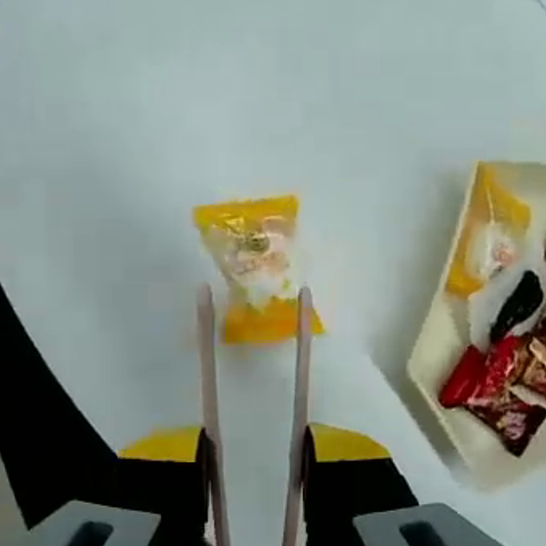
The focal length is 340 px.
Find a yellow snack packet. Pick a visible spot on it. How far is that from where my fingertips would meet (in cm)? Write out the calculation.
Where the fingertips would meet: at (284, 407), depth ~ 12.8 cm
Yellow snack packet: at (248, 235), depth ~ 16.7 cm
Ahead = object depth - fingertip depth = 16.7 - 12.8 = 3.9 cm
Right of the fingertips ~ -1.5 cm
Down from the fingertips ~ -7.1 cm
Straight-line distance = sqrt(ahead**2 + right**2 + down**2) = sqrt(3.9**2 + (-1.5)**2 + (-7.1)**2) = 8.2 cm
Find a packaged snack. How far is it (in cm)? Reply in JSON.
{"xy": [496, 223], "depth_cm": 15.1}
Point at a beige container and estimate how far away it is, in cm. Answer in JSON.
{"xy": [438, 340], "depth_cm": 16.9}
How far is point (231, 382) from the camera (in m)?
0.179
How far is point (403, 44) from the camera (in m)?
0.185
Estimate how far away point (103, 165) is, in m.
0.186
